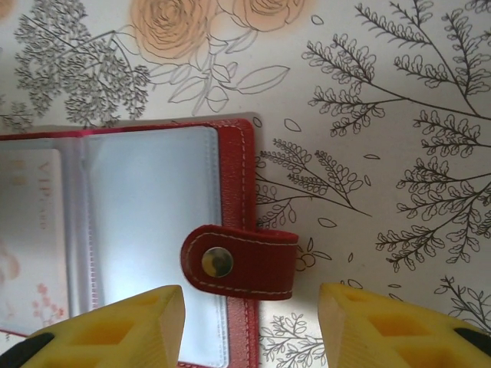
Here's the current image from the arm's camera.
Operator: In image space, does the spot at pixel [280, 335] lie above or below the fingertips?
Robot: Below.
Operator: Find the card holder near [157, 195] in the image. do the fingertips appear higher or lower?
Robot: Lower.
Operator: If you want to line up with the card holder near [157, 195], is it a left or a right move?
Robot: Left.
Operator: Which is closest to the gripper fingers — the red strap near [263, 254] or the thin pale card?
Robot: The red strap.
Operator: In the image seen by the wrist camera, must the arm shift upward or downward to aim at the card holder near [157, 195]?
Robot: Up.
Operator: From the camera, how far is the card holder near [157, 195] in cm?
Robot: 12.0 centimeters.
